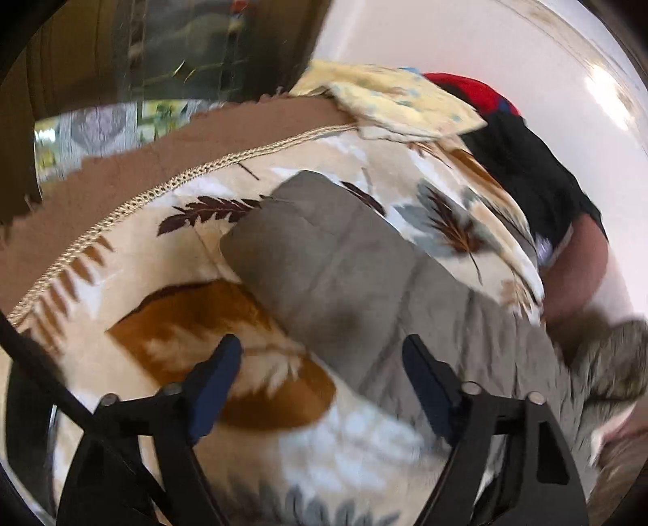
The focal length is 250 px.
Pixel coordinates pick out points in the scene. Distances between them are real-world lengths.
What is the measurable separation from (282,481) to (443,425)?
4.99 inches

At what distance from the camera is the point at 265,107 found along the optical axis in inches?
11.68

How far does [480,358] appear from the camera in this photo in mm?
181

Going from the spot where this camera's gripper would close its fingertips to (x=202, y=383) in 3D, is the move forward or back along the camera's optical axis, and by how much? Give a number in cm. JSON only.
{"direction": "back", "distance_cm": 5.4}

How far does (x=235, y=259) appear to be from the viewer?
17.8 centimetres

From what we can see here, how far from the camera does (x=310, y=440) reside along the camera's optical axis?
0.462ft

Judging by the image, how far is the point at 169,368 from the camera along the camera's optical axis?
0.13 metres

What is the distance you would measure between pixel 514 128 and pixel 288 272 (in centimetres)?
54.5

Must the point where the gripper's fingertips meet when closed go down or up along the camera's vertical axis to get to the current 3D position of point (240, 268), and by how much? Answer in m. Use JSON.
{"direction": "up", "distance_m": 0.037}

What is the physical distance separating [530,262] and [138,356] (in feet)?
1.69

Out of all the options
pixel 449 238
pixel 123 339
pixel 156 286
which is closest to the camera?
pixel 123 339

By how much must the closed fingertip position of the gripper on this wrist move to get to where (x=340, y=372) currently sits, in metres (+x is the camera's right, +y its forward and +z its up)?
(0.013, 0.039, -0.038)

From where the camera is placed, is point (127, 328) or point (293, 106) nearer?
point (127, 328)

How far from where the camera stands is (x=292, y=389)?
15.7cm

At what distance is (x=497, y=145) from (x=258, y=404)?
1.826 ft

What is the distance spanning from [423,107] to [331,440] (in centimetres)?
49.4

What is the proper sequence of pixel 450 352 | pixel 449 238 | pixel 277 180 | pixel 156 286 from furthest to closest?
pixel 449 238
pixel 277 180
pixel 450 352
pixel 156 286

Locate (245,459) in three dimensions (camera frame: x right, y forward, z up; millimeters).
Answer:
(-50, 123, -122)

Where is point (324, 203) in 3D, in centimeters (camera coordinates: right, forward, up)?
(0.1, 21.6, 6.1)

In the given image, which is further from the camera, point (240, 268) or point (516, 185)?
point (516, 185)

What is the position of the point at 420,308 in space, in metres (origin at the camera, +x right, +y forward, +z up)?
(0.085, 0.202, -0.032)

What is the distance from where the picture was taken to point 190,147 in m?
0.23

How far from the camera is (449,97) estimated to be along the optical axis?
353 millimetres

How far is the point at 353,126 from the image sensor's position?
0.33m

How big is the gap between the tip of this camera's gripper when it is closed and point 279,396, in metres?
0.06

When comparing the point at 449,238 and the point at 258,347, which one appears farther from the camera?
the point at 449,238

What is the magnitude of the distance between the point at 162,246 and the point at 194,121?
0.648ft
